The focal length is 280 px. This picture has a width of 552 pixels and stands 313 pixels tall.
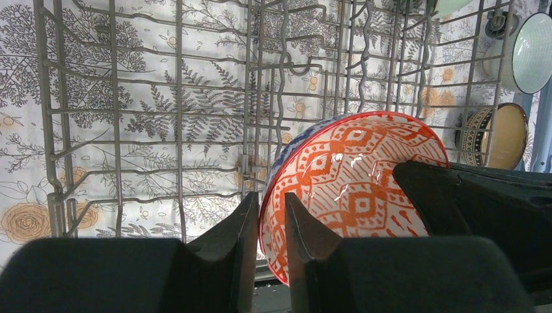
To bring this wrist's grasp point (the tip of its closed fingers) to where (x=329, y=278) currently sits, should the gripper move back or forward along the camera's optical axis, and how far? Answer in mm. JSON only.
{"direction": "back", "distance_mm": 106}

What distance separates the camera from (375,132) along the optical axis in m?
0.166

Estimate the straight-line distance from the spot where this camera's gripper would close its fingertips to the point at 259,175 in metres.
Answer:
0.188

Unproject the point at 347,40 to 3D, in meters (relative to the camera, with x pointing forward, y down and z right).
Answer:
(0.349, -0.149, 0.088)

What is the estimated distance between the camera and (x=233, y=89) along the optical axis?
29.9 cm

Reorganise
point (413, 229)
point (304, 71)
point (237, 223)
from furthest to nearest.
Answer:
point (304, 71) → point (413, 229) → point (237, 223)

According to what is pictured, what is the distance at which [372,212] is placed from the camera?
0.610 feet

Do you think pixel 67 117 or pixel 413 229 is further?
pixel 67 117

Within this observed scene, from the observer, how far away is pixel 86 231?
0.906 ft

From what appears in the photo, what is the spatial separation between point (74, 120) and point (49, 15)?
3.44 inches

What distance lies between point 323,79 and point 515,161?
1.129ft

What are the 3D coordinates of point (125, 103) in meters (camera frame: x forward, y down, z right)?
(0.269, -0.054, -0.147)

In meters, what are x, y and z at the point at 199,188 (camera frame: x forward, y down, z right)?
(0.311, 0.032, -0.087)

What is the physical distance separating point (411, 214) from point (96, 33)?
0.986ft

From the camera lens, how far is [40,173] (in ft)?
0.831

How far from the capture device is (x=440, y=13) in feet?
1.043

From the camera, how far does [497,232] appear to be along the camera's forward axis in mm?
136

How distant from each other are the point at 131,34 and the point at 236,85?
4.32 inches

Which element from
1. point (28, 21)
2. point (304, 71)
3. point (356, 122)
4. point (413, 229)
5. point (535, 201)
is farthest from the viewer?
point (304, 71)

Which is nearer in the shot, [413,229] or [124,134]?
[413,229]

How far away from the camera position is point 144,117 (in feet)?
0.911

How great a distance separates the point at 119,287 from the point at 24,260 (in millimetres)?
13

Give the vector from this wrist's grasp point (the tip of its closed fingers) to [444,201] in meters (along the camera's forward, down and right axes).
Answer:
(0.008, 0.005, 0.096)

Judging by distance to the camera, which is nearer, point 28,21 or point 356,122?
point 356,122

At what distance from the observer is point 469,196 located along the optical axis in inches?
5.66

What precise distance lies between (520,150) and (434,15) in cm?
27.8

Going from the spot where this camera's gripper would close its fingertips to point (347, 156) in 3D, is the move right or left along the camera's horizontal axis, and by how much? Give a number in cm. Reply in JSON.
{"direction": "right", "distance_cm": 4.8}
